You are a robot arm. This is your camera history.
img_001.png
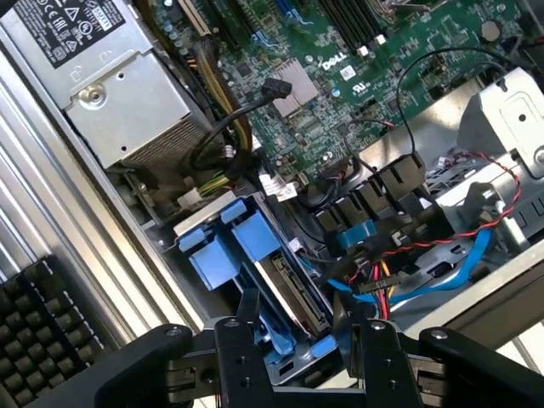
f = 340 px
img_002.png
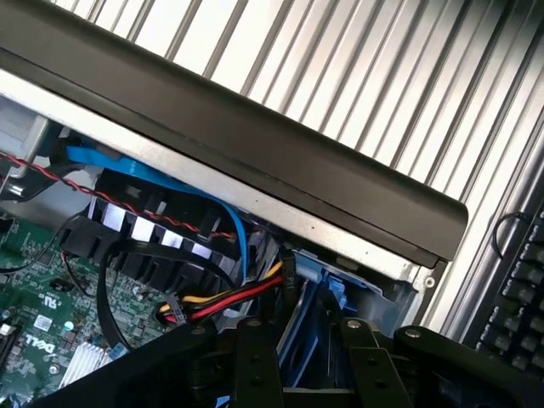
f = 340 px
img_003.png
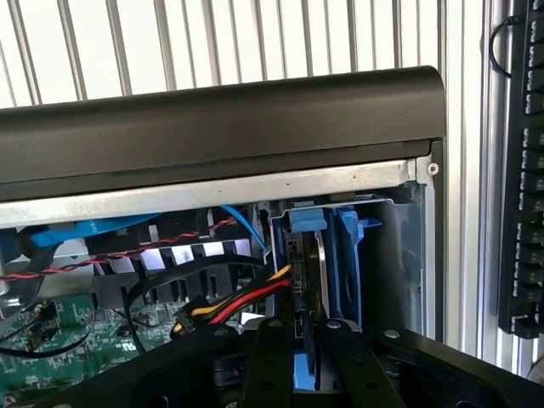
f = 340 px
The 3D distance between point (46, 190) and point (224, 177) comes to 2.9 in.
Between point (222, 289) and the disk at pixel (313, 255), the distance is 3.6 in.
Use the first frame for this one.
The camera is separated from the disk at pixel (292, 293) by 8.7 in.
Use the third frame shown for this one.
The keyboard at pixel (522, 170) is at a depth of 11.7 in.
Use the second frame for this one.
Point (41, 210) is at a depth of 12.0 in.
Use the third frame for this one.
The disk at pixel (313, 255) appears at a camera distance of 6.6 in.
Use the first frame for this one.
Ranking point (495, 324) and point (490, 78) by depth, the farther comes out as point (490, 78).
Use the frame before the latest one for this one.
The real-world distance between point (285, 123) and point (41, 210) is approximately 10.5 in.
